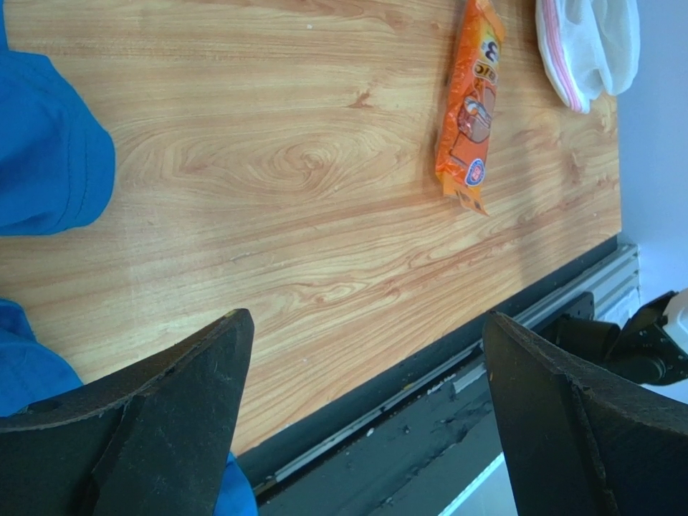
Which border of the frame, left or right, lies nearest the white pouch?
right
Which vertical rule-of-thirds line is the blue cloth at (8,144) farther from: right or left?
right
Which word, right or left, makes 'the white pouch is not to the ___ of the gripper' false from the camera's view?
right
